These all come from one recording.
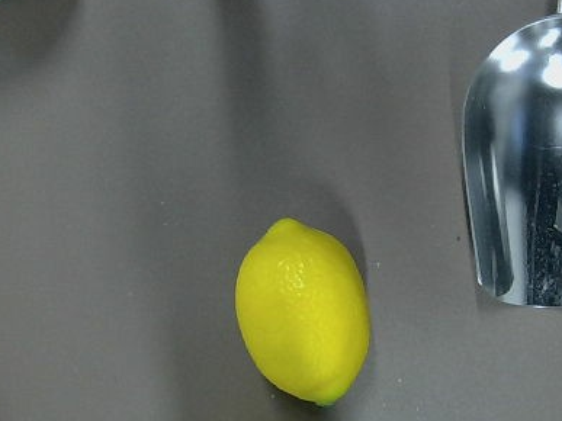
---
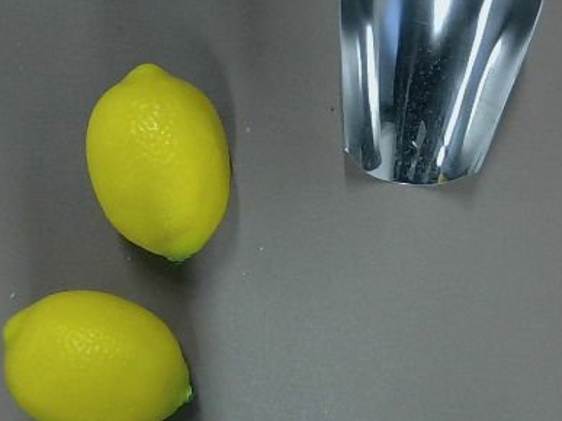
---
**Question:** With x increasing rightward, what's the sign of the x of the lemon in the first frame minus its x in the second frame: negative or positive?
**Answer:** positive

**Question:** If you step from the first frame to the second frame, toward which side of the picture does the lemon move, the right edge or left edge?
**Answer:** left edge

